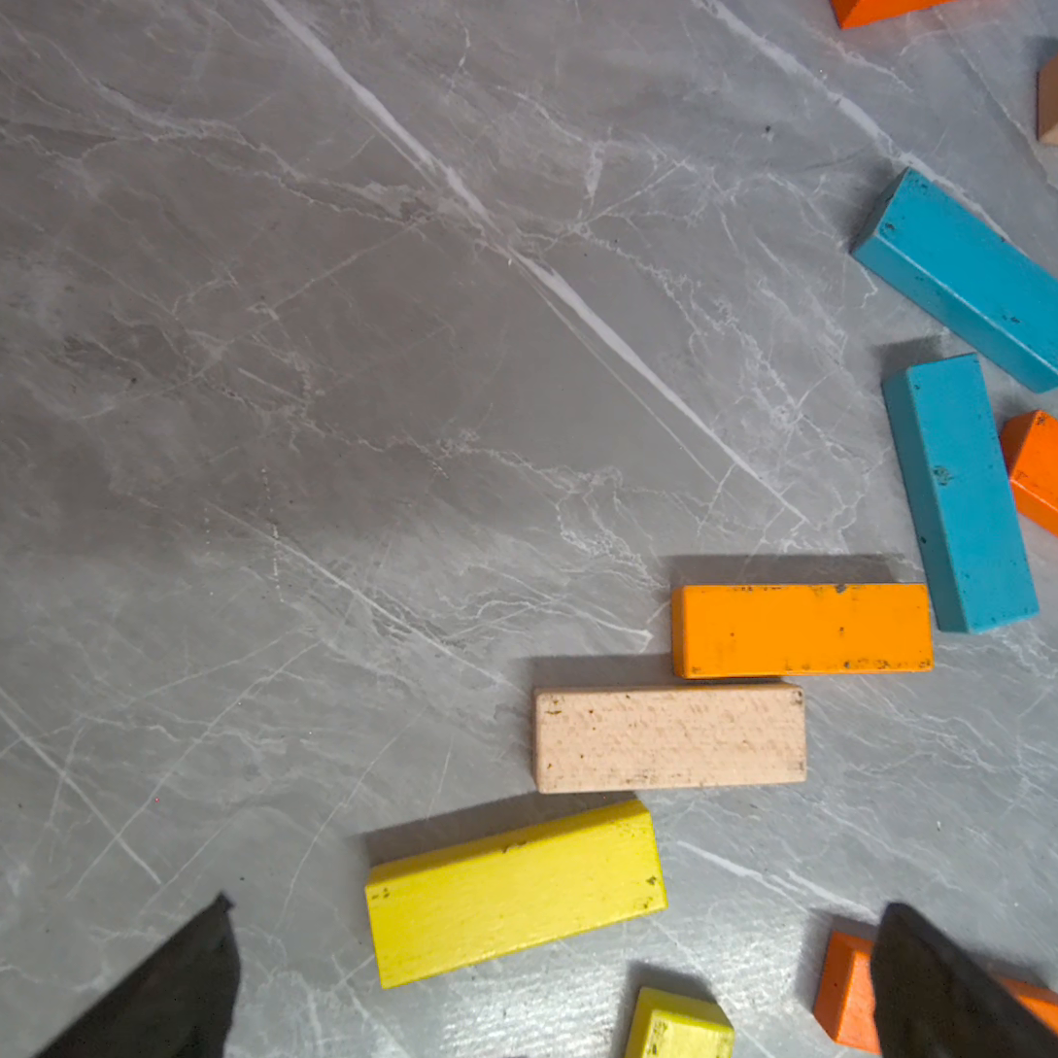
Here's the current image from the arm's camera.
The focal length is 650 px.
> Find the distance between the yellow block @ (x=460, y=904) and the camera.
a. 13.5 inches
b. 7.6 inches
b
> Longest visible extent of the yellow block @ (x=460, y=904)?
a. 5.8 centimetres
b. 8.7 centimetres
b
